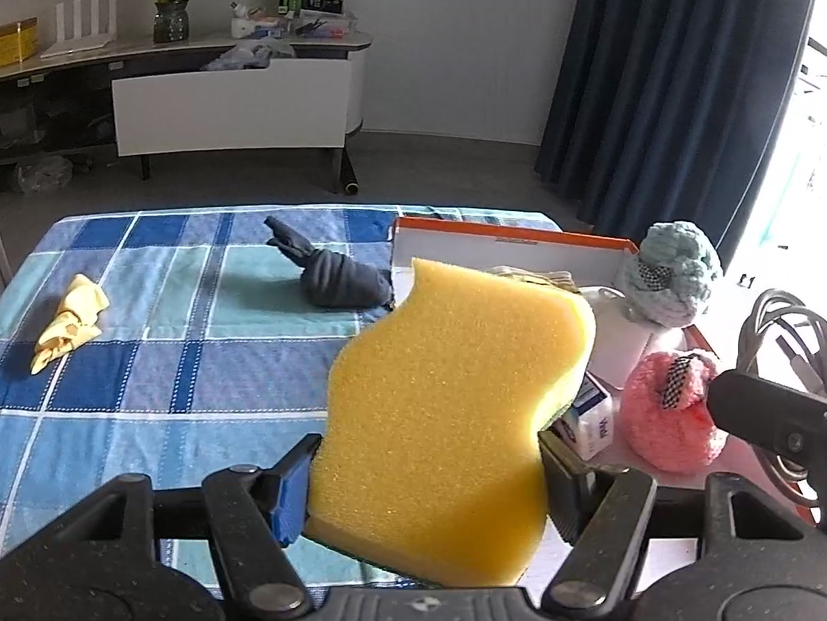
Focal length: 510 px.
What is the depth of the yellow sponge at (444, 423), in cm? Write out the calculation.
True size ≈ 5.9 cm
Edges: (327, 391), (539, 449)
Size in the image = √((539 - 327)² + (449 - 391)²) = 220 px
Depth = focal length · true size / size in the image = 510 · 5.9 / 220 = 13.7 cm
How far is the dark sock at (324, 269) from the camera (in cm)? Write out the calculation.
True size ≈ 4.3 cm
Edges: (309, 303), (333, 251)
Size in the image = √((333 - 309)² + (303 - 251)²) = 57 px
Depth = focal length · true size / size in the image = 510 · 4.3 / 57 = 38.5 cm
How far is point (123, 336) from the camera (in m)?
0.332
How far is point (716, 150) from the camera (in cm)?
93.9
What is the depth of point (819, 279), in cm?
157.4
